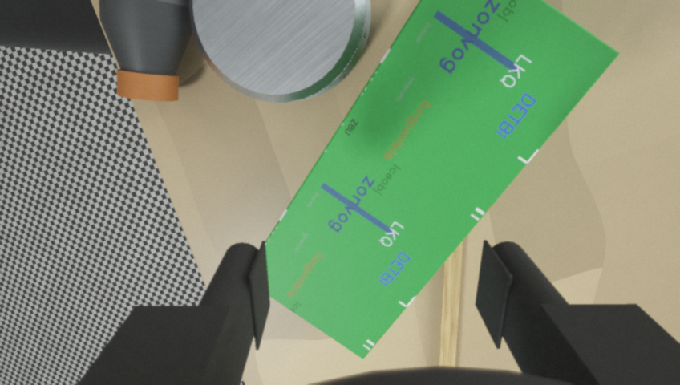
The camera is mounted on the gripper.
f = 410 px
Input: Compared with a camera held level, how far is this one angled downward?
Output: roughly 72°
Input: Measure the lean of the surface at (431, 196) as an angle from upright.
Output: roughly 90°
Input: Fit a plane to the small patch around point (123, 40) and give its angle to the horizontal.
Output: roughly 21°
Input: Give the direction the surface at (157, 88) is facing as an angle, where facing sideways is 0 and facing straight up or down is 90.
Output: roughly 40°
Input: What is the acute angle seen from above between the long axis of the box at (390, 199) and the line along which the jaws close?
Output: roughly 57°
